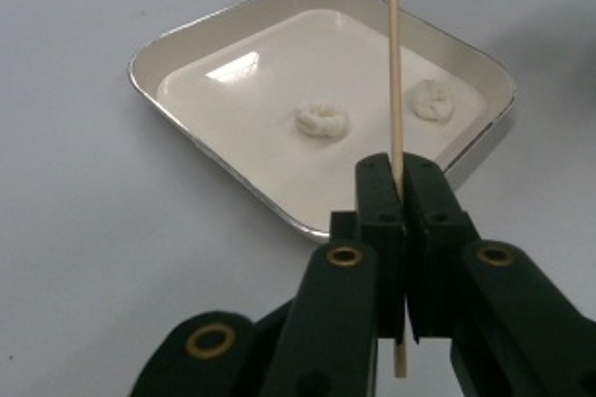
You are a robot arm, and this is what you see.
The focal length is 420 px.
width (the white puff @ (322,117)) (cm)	2
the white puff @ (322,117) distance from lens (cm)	19
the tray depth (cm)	24
